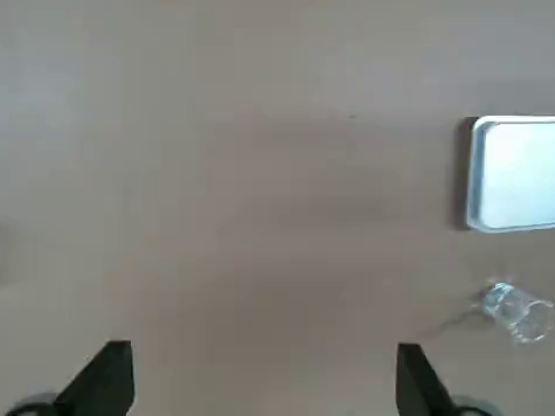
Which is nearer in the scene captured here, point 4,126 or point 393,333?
point 4,126

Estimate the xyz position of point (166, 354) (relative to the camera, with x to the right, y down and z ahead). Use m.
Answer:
(-0.136, 0.180, 0.560)

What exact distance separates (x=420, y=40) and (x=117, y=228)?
1.384ft

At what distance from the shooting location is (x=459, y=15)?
1.787 feet

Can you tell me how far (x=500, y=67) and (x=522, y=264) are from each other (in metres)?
0.279

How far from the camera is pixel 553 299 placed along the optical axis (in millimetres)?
659

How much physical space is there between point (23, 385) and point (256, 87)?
438mm

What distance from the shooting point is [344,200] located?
1.852 feet

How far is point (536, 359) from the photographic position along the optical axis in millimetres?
675

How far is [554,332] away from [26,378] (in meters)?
0.725

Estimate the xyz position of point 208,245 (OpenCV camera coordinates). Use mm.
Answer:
(-82, 45, 543)

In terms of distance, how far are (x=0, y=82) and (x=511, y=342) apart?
2.417 feet

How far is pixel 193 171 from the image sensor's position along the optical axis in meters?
0.522

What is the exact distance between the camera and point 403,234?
59.0cm

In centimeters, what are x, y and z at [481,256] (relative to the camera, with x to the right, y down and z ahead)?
(28.4, 6.7, 62.0)

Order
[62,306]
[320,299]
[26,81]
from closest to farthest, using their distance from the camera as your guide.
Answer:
[26,81]
[62,306]
[320,299]

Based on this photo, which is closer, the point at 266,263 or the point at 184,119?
the point at 184,119

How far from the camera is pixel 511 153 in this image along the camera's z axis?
21.94 inches

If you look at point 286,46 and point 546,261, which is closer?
point 286,46

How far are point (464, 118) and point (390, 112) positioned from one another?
10.3 cm

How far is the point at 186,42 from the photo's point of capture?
1.618ft

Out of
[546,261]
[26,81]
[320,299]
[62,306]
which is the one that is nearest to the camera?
[26,81]

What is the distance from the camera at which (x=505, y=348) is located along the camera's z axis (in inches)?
25.97
